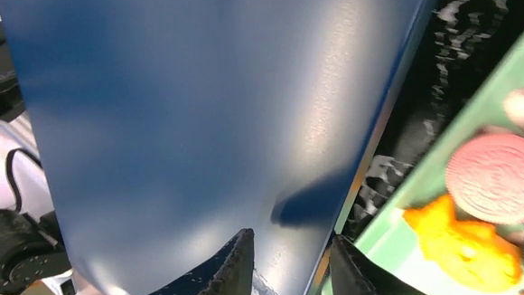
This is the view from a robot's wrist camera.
### Moving sideways, through which edge could the pink disc leave the frame after the shorter trip: left or right?
[A] left
[B] right
[B] right

### After a vertical flip (top swapped with bottom), which half of the image would the pink disc be in, right or left?
[A] right
[B] left
[A] right

